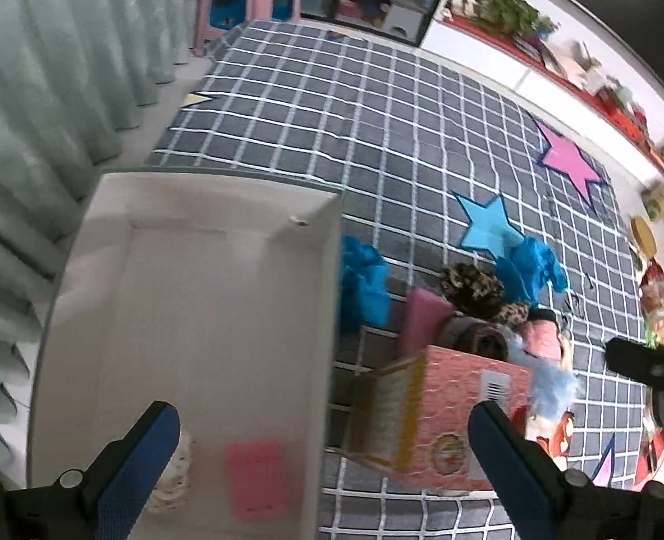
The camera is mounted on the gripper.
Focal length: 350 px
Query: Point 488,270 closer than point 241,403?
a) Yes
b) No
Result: b
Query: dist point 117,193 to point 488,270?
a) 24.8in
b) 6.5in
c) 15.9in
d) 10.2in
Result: c
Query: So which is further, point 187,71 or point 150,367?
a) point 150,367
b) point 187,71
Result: b
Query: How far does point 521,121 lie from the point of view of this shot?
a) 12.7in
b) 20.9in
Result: b
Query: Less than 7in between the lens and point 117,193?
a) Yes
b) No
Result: b
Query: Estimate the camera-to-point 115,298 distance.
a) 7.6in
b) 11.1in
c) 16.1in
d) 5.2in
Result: b
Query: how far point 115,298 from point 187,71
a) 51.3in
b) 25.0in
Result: a
